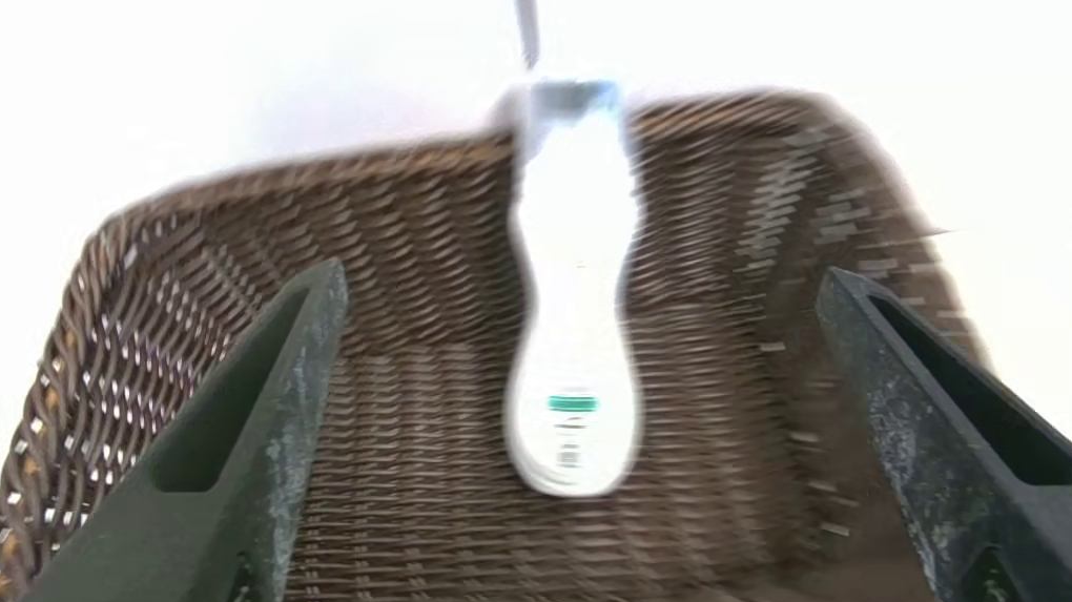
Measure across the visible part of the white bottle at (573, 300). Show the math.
True size ≈ 14.6 cm
Opposite edges: (566, 80), (581, 497)
Size in pixels = √((581 - 566)² + (497 - 80)²) = 417 px
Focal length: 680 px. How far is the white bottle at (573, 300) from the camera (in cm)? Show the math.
Depth = focal length × true size / size in pixels = 680 × 14.6 / 417 = 23.8 cm
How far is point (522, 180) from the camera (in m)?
0.231
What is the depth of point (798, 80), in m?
0.262
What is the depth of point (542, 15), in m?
0.232
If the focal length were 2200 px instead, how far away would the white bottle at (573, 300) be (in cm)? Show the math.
Depth = focal length × true size / size in pixels = 2200 × 14.6 / 417 = 77.0 cm
